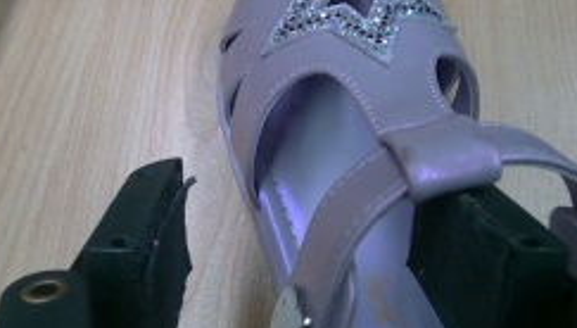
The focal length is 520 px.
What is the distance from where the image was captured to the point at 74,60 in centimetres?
17.9

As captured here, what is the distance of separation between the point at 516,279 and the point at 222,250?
0.10m

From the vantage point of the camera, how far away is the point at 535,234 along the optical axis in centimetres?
7.5

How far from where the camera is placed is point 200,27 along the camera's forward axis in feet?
0.61

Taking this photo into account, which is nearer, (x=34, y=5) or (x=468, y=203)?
(x=468, y=203)

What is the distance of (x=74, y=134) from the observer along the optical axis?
0.551 feet

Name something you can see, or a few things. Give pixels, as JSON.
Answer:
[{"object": "lilac sandal", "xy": [359, 122]}]

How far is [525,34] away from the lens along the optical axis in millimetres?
189

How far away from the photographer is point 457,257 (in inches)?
3.34

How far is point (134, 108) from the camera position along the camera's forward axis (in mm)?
172

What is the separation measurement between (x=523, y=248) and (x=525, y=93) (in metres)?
0.12

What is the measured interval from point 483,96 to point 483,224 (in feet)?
0.36

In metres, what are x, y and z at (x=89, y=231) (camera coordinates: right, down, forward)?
(-0.062, 0.021, 0.155)

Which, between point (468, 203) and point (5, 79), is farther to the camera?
point (5, 79)

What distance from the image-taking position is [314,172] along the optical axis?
12.9cm

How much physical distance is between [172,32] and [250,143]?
0.278 ft

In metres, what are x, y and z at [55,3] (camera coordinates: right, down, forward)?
(-0.088, -0.061, 0.188)

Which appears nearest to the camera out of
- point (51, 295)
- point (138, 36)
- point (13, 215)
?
point (51, 295)
